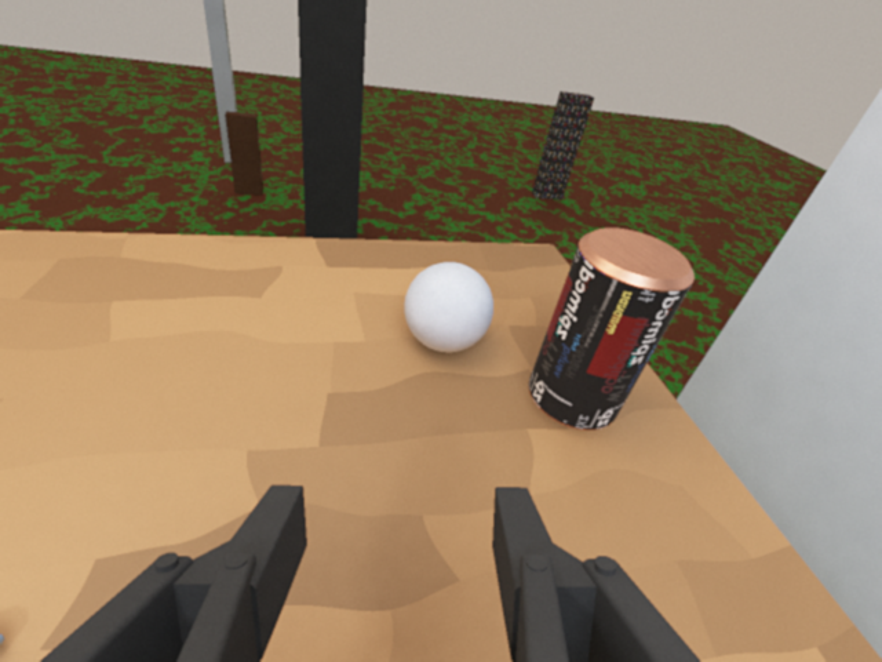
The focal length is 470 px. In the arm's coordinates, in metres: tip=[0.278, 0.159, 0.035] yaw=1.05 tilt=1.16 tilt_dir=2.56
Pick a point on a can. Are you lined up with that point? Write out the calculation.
Can: pixel (607, 326)
Where the gripper would land if it went straight down: (376, 650)
Gap right in the picture ≈ 0.110 m
Gap up in the picture ≈ 0.137 m
Picture right, in the arm's axes = (cos(yaw), sin(yaw)) = (cos(1.05), sin(1.05)) = (0.498, 0.867)
Picture up, in the arm's axes = (-sin(yaw), cos(yaw)) = (-0.867, 0.498)
Move = gap right * picture right + gap up * picture up = 0.110 * (0.498, 0.867) + 0.137 * (-0.867, 0.498) = (-0.064, 0.164) m
Target = tip + move = (0.278, 0.159) + (-0.064, 0.164) = (0.214, 0.323) m
Length of the move = sqrt((-0.064)^2 + 0.164^2) = 0.176 m
Lined up (within 0.02 m)? 0.176 >= 0.02, so no
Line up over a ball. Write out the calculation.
Ball: pixel (448, 306)
Where the gripper would land if it went straight down: (376, 650)
Gap right in the picture ≈ 0.026 m
Gap up in the picture ≈ 0.188 m
Picture right, in the arm's axes = (cos(yaw), sin(yaw)) = (cos(1.05), sin(1.05)) = (0.498, 0.867)
Picture up, in the arm's axes = (-sin(yaw), cos(yaw)) = (-0.867, 0.498)
Move = gap right * picture right + gap up * picture up = 0.026 * (0.498, 0.867) + 0.188 * (-0.867, 0.498) = (-0.150, 0.116) m
Target = tip + move = (0.278, 0.159) + (-0.150, 0.116) = (0.128, 0.275) m
Length of the move = sqrt((-0.150)^2 + 0.116^2) = 0.190 m
Lined up to begin with (within 0.02 m)? 0.190 >= 0.02, so no
